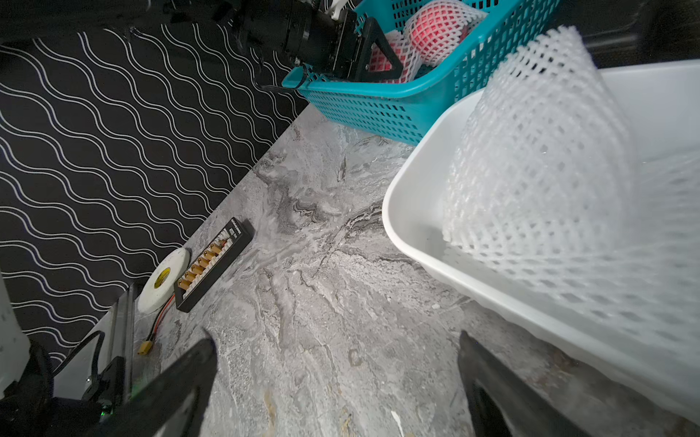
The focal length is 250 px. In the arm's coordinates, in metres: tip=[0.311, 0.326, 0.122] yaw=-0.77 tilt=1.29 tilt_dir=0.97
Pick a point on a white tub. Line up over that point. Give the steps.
White tub: pixel (409, 211)
Spot straight below the gripper: (422, 405)
Error right in the picture ≈ 0.030 m, ignoring height (the point only appears left of the landing spot because of the viewpoint)
Error up in the picture ≈ 0.108 m
Picture right, in the arm's axes = (cos(yaw), sin(yaw)) = (cos(-0.77), sin(-0.77)) = (0.718, -0.696)
Picture up, in the arm's axes = (-sin(yaw), cos(yaw)) = (0.696, 0.718)
Move = error right * picture right + error up * picture up = 0.030 * (0.718, -0.696) + 0.108 * (0.696, 0.718) = (0.097, 0.057) m
New position = tip + move = (0.311, 0.326) + (0.097, 0.057) = (0.408, 0.383) m
Length of the move = sqrt(0.097^2 + 0.057^2) = 0.113 m
Lined up already (within 0.02 m)? 0.113 >= 0.02, so no
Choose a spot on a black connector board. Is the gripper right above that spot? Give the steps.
Black connector board: pixel (213, 264)
Spot straight below the gripper: (422, 405)
Error right in the picture ≈ -0.272 m
Error up in the picture ≈ 0.177 m
Picture right, in the arm's axes = (cos(yaw), sin(yaw)) = (cos(-0.77), sin(-0.77)) = (0.718, -0.696)
Picture up, in the arm's axes = (-sin(yaw), cos(yaw)) = (0.696, 0.718)
Move = error right * picture right + error up * picture up = -0.272 * (0.718, -0.696) + 0.177 * (0.696, 0.718) = (-0.072, 0.316) m
New position = tip + move = (0.311, 0.326) + (-0.072, 0.316) = (0.239, 0.642) m
Length of the move = sqrt((-0.072)^2 + 0.316^2) = 0.324 m
Lined up (within 0.02 m)? 0.324 >= 0.02, so no
